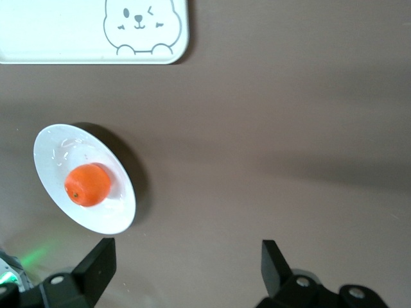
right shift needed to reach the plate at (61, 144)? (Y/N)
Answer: N
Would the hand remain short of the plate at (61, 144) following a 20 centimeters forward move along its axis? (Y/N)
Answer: Y
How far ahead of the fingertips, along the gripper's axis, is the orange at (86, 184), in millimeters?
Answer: 244 millimeters
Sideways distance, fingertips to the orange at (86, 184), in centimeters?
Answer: 18.5 centimeters left
